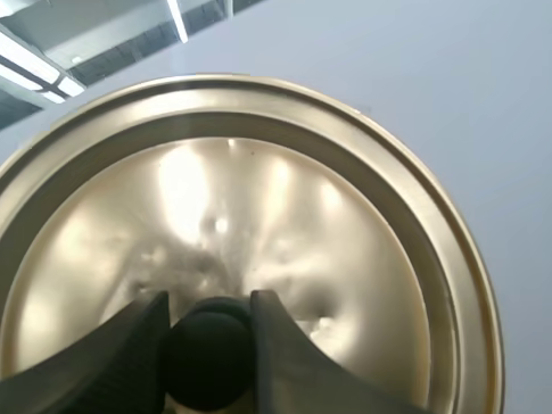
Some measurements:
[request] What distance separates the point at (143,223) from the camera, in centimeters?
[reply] 14.8 cm
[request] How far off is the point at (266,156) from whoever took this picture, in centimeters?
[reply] 15.5 cm
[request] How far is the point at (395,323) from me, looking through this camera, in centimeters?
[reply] 14.7 cm
